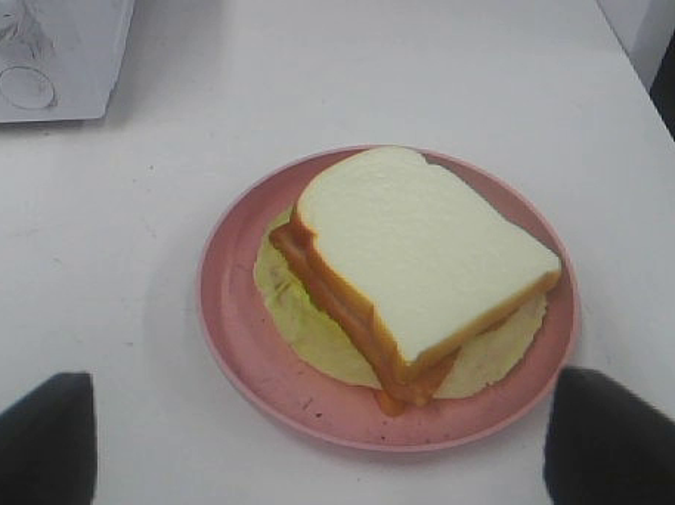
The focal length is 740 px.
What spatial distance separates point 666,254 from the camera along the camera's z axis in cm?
46.3

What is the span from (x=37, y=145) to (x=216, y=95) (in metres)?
0.134

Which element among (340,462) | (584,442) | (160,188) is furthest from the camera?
(160,188)

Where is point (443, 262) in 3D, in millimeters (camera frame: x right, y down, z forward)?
(56, 5, 389)

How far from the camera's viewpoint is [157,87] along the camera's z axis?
0.565 meters

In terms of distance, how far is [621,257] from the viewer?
1.512 feet

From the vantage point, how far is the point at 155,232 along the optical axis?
47.2 centimetres

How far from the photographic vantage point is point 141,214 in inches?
18.94

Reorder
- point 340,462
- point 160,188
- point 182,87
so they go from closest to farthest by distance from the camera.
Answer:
point 340,462 → point 160,188 → point 182,87

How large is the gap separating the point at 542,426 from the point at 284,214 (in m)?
0.186

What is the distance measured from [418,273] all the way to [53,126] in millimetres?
311

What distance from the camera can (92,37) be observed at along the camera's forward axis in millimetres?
483

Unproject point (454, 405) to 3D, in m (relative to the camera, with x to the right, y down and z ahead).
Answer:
(0.060, 0.078, 0.384)

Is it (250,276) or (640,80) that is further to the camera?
(640,80)

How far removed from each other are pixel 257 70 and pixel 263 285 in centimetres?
23.1

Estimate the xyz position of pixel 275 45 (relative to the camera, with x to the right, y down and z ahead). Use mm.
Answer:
(-51, -171, 602)

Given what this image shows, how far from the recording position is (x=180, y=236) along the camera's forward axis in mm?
469

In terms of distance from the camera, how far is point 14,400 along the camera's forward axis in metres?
0.396

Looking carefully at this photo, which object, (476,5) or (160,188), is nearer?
(160,188)

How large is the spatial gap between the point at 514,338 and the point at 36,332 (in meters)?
0.269

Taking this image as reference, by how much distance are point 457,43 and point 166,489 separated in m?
0.415

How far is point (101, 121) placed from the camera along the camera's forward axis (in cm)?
54.0

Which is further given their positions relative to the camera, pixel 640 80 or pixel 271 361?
pixel 640 80
